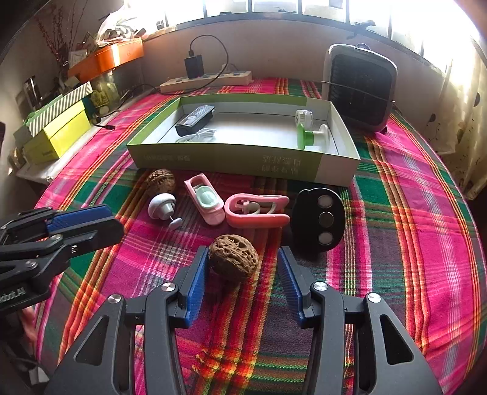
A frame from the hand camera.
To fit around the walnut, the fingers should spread 32 millimetres.
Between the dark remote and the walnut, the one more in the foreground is the walnut.
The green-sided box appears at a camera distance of 163 millimetres.
